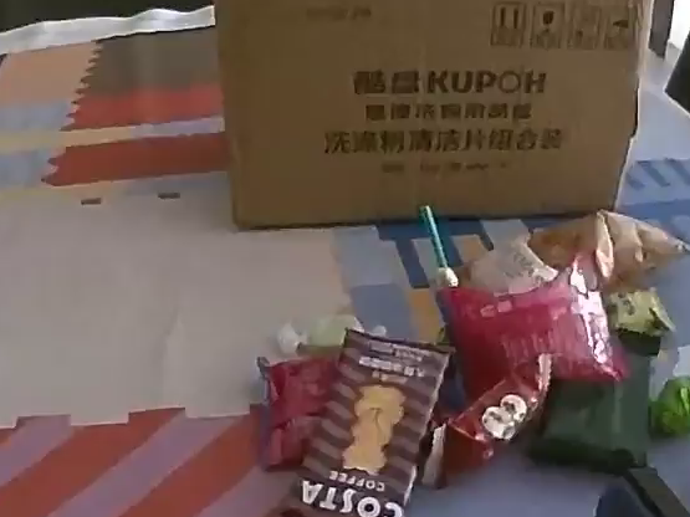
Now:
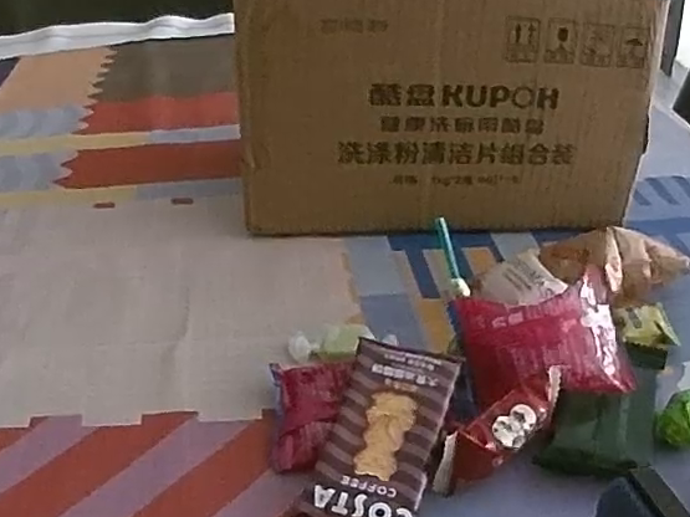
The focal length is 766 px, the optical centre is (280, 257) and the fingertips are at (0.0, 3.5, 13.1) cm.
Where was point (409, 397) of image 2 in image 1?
[397, 390]
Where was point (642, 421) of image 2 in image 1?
[636, 409]
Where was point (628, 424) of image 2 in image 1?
[622, 412]
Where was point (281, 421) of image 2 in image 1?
[269, 416]
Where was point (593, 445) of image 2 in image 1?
[587, 434]
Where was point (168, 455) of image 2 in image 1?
[156, 452]
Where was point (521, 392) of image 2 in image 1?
[511, 381]
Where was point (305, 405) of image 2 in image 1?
[292, 399]
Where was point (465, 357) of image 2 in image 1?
[454, 347]
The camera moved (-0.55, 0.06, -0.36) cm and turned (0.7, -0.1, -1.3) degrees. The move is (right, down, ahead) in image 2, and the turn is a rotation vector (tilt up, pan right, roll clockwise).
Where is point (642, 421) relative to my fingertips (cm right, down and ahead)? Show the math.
In image 1: (636, 409)
Lens distortion: too large to triangulate
Depth ≈ 29.3 cm
Right of the camera ≈ 15.3 cm
Down from the camera ≈ 7.0 cm
Offset = (right, down, depth) − fingertips = (15.3, 7.0, 29.3) − (0.0, 3.5, 13.1) = (15.3, 3.5, 16.2) cm
If I closed now, would that point be between the fingertips? no
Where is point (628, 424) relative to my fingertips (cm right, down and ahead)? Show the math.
In image 1: (622, 412)
Lens distortion: too large to triangulate
Depth ≈ 29.1 cm
Right of the camera ≈ 14.6 cm
Down from the camera ≈ 7.0 cm
Offset = (right, down, depth) − fingertips = (14.6, 7.0, 29.1) − (0.0, 3.5, 13.1) = (14.6, 3.5, 16.0) cm
If I closed now, would that point be between the fingertips? no
